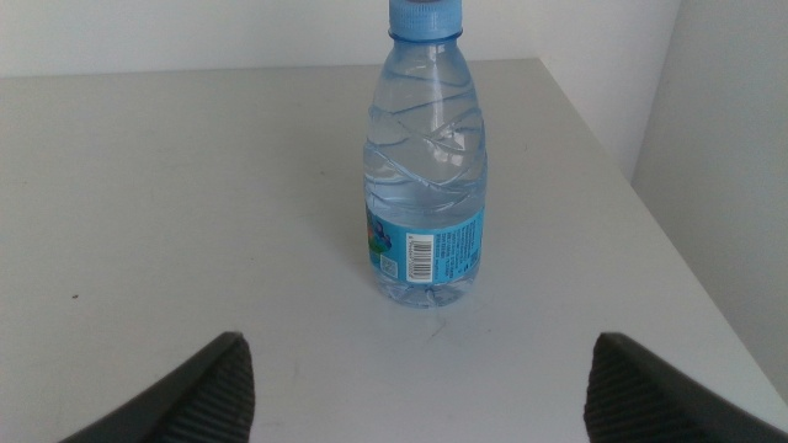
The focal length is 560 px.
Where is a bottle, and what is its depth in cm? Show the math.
Pixel: (425, 154)
Edge pixels: (363, 153), (485, 153)
Span in the image = 485 − 363 = 122 px
Physical span ≈ 6.1 cm
Distance = focal length × physical span ÷ span in the image = 560 × 6.1 ÷ 122 = 28.0 cm
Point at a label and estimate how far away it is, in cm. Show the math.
Pixel: (420, 256)
Edge pixels: (369, 246), (480, 246)
Span in the image = 480 − 369 = 111 px
Physical span ≈ 6.0 cm
Distance = focal length × physical span ÷ span in the image = 560 × 6.0 ÷ 111 = 30.3 cm
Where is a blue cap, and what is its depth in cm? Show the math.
Pixel: (438, 20)
Edge pixels: (389, 20), (461, 20)
Span in the image = 461 − 389 = 72 px
Physical span ≈ 3.0 cm
Distance = focal length × physical span ÷ span in the image = 560 × 3.0 ÷ 72 = 23.3 cm
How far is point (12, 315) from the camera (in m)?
0.317
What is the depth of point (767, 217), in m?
0.502
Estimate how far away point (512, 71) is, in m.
0.610
